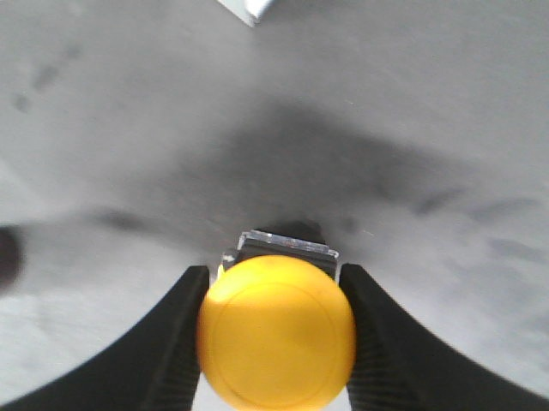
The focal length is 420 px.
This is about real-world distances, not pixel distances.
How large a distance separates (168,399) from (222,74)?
13.3 cm

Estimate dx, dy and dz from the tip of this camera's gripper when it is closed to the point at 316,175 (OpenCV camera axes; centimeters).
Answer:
(1.7, -3.7, 5.7)

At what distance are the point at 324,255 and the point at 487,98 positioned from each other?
9.7cm

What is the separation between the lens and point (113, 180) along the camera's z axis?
177mm

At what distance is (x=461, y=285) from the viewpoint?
0.584 ft

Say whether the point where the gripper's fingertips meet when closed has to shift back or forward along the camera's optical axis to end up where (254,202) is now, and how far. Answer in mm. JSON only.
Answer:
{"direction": "forward", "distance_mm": 57}

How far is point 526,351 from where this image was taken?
178mm

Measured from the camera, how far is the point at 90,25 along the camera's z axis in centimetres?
17.7

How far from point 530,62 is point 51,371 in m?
0.236

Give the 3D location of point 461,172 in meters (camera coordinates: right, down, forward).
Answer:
(0.078, -0.008, 0.177)

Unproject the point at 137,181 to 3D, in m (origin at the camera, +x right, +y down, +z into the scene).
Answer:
(-0.057, -0.004, 0.177)

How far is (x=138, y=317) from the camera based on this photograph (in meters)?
0.178

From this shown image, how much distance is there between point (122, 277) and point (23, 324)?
4.5 centimetres

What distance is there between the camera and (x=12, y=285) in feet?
0.579

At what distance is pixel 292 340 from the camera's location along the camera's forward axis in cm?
9.7

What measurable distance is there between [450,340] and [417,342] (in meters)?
0.115

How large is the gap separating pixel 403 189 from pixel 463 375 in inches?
4.56

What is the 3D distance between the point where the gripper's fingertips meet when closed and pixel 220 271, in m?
0.054

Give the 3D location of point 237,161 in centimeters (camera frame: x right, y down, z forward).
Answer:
(-1.5, -1.3, 17.7)

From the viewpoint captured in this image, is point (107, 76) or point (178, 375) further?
point (107, 76)

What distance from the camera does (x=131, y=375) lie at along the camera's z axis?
6.8 cm

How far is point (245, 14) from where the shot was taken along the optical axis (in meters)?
0.171

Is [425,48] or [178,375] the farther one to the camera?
[425,48]

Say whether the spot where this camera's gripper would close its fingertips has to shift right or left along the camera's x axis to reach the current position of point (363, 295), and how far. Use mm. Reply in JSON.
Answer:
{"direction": "right", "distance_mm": 20}

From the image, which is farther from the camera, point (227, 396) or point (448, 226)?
point (448, 226)
